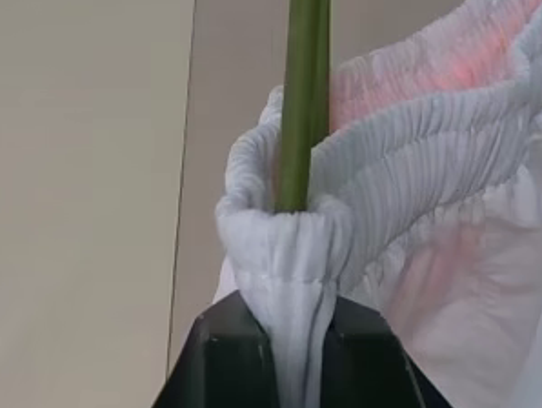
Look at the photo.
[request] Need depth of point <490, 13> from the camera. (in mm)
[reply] 147
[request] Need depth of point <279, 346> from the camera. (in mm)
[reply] 76
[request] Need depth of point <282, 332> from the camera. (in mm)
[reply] 76
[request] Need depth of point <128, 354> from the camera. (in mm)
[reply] 349
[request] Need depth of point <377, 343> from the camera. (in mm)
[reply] 72
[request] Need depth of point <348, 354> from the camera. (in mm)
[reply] 71
